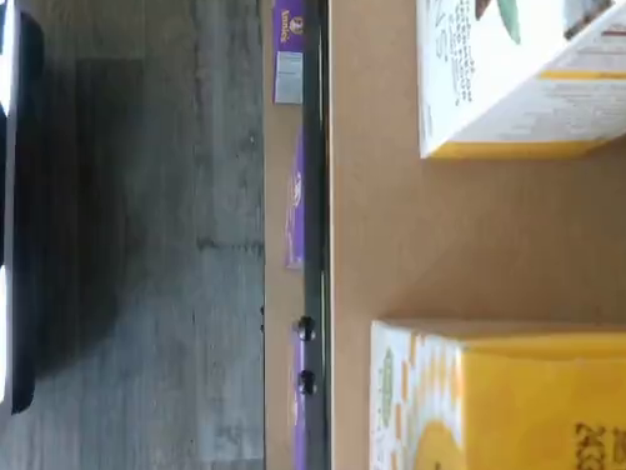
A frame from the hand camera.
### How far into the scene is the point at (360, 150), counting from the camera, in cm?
24.3

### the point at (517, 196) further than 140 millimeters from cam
yes

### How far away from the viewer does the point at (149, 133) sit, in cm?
97.8

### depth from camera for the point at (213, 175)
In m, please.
0.980

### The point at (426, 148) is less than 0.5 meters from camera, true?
yes

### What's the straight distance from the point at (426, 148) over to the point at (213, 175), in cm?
76.4

